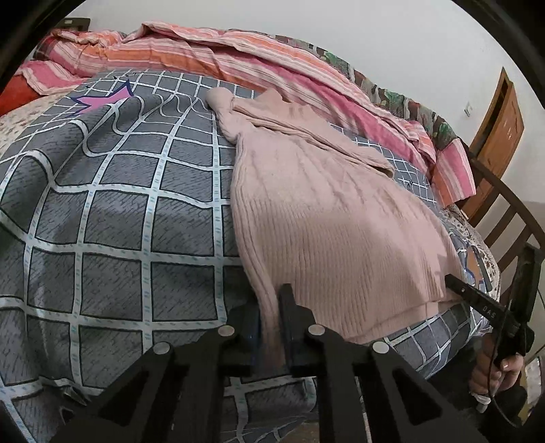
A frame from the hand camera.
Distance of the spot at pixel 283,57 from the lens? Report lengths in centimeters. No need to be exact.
39

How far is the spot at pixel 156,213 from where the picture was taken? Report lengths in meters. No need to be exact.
0.11

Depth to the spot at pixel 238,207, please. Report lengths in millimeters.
122

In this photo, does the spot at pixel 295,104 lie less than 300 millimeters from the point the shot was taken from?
No.

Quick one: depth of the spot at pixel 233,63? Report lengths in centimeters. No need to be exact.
38

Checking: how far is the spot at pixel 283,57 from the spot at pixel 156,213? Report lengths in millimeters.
533

